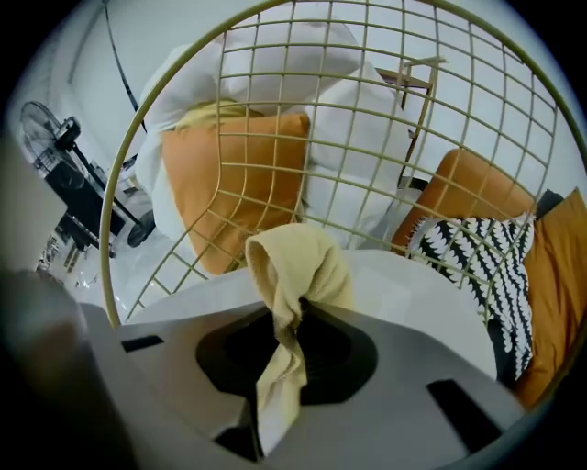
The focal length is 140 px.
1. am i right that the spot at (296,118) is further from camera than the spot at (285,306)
yes
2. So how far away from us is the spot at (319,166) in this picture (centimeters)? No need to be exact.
36 cm
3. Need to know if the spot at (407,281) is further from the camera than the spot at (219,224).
no
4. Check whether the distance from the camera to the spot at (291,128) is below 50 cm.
yes
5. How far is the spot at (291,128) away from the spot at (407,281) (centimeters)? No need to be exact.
34 cm
